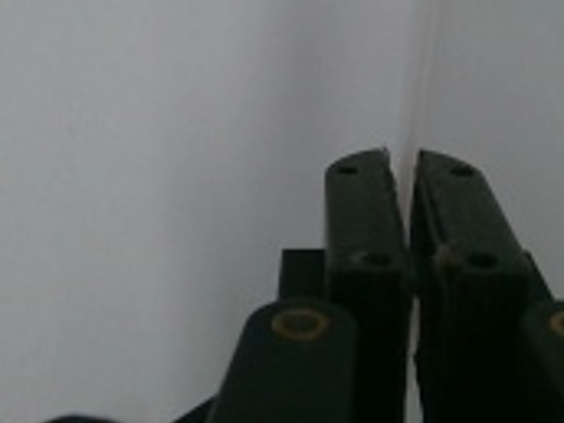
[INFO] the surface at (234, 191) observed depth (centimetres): 13.5
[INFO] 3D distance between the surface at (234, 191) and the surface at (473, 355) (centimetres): 7.0
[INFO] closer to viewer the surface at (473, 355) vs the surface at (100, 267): surface at (473, 355)
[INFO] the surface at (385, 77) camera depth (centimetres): 14.0
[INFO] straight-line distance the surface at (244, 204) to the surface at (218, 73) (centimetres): 2.6
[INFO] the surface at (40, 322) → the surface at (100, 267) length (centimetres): 1.3
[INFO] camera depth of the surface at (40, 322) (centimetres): 12.6
